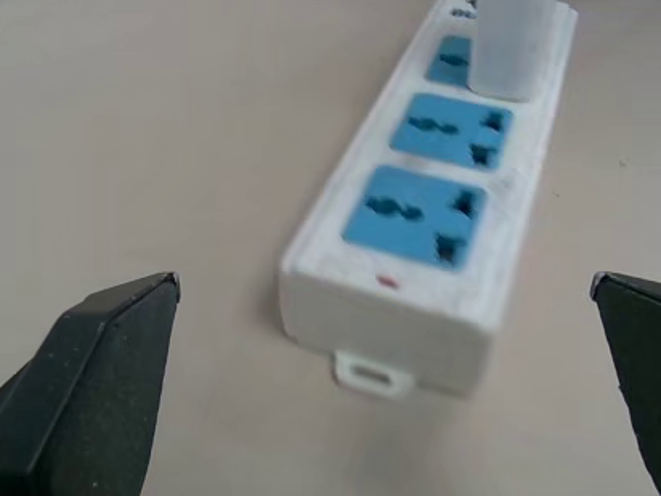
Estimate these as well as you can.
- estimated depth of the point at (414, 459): 6.2 in.
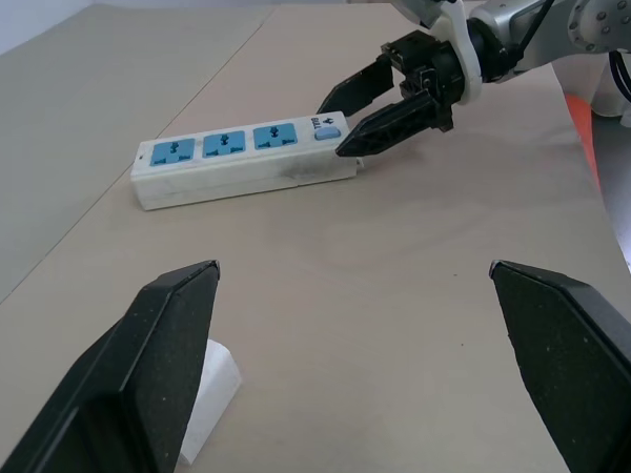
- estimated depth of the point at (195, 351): 3.4 in.
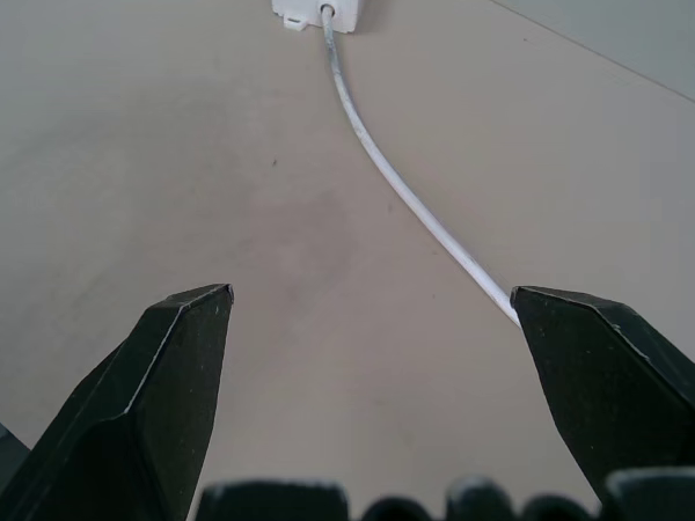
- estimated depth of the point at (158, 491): 2.5 in.
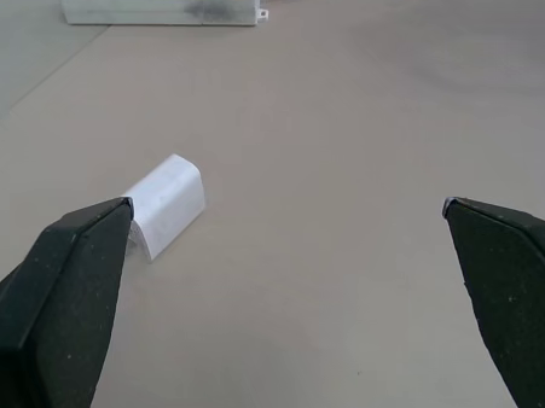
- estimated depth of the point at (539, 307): 2.9 in.
